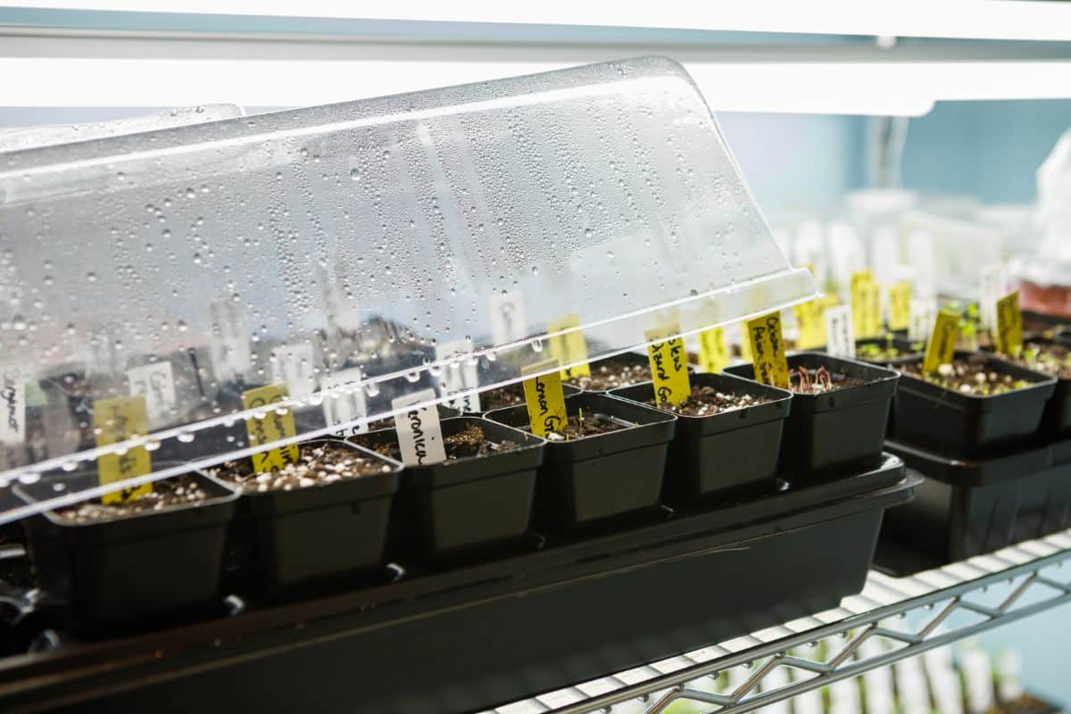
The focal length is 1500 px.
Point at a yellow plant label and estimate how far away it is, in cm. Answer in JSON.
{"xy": [117, 431], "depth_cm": 67.9}
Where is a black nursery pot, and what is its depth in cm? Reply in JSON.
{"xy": [128, 556], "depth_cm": 68.2}
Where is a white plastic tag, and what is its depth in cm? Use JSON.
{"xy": [228, 339], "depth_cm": 71.0}
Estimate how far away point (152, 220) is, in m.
0.72
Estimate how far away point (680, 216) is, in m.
0.83
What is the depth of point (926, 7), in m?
0.95
